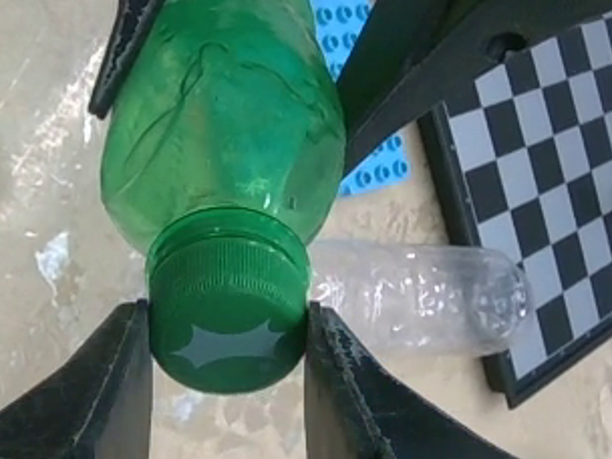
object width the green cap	28 millimeters.
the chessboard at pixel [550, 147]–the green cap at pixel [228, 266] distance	484 millimeters.
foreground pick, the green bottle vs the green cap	The green cap.
